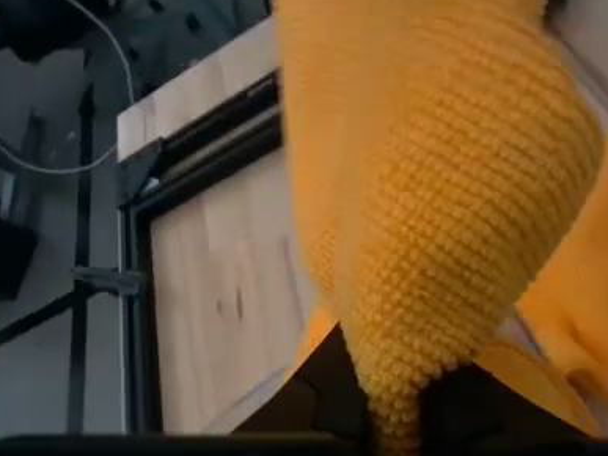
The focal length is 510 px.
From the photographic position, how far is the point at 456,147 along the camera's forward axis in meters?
0.067

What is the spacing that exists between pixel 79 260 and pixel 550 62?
2.032 meters

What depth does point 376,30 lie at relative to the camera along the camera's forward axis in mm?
74

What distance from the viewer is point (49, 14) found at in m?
1.877

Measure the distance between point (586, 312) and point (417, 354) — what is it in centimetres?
21.1

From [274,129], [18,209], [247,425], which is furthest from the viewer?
[18,209]

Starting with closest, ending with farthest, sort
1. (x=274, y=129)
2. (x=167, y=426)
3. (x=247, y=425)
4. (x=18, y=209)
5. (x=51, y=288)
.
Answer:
(x=247, y=425)
(x=167, y=426)
(x=274, y=129)
(x=51, y=288)
(x=18, y=209)

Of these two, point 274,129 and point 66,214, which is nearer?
point 274,129

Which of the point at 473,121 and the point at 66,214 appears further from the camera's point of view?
the point at 66,214

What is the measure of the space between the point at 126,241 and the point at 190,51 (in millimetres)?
1820

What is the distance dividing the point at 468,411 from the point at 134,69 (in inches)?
94.57

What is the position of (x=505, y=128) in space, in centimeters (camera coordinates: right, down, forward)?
(2.6, -1.3, 6.5)

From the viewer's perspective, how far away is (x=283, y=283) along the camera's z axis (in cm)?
38.5

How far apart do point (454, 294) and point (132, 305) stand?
0.396 m

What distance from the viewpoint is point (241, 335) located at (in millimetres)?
382

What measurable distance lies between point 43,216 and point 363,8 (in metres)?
2.326

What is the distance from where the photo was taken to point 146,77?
7.125ft

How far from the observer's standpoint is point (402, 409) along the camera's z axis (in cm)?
7.0

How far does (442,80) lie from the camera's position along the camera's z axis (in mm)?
67

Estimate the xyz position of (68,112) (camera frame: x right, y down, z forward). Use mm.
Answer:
(-1043, -510, 2354)

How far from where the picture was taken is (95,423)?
1.511 m

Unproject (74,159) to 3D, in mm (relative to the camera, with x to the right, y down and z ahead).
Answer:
(-941, -279, 2174)
